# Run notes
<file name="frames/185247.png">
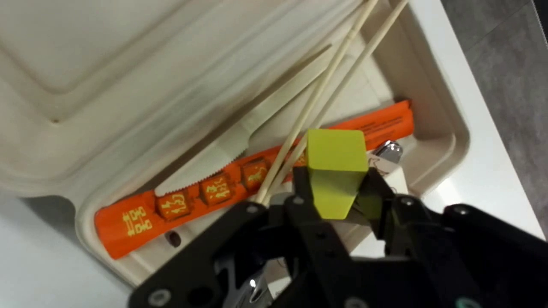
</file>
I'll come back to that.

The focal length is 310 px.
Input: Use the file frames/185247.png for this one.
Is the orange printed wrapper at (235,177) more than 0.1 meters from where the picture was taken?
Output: Yes
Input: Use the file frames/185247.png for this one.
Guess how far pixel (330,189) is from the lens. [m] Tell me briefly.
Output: That's 0.17 meters.
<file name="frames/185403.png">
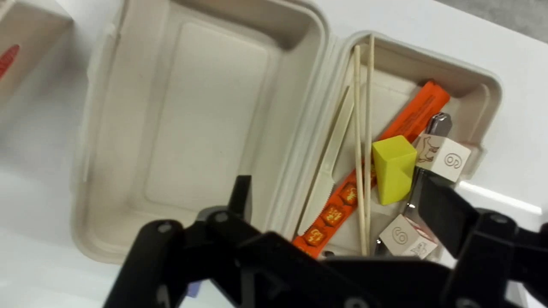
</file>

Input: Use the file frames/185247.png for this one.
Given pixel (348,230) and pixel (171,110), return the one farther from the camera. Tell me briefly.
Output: Pixel (348,230).
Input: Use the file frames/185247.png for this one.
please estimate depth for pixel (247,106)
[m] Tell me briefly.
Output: Somewhere near 0.20 meters.
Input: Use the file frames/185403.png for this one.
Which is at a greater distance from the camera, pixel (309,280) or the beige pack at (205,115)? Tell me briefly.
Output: The beige pack at (205,115), it's more distant.
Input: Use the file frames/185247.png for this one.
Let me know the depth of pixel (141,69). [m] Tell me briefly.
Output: About 0.18 meters.
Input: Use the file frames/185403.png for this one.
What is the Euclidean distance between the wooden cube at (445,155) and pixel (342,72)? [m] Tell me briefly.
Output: That's roughly 0.11 meters.
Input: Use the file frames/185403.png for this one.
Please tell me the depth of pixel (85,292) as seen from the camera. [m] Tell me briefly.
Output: Maybe 0.33 meters.
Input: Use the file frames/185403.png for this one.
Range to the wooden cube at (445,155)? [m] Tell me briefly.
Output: I'd say 0.26 meters.
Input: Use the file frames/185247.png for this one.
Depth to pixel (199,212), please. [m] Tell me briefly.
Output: About 0.20 meters.
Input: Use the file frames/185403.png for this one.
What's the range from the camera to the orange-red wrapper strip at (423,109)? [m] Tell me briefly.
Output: Its depth is about 0.28 meters.
